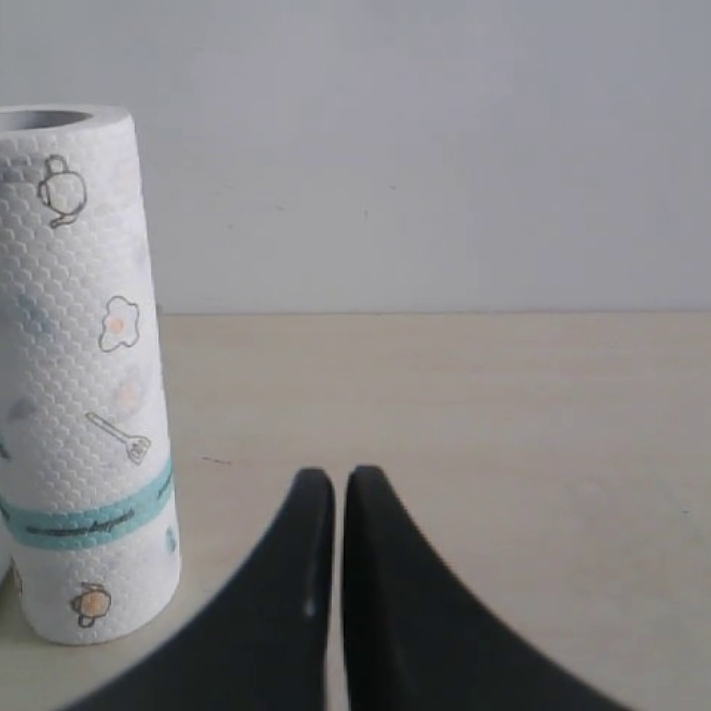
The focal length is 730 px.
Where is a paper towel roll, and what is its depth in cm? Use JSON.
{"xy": [33, 185], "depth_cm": 27.3}
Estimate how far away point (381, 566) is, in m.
0.086
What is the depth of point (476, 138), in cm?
63.6
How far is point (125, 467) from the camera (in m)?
0.337
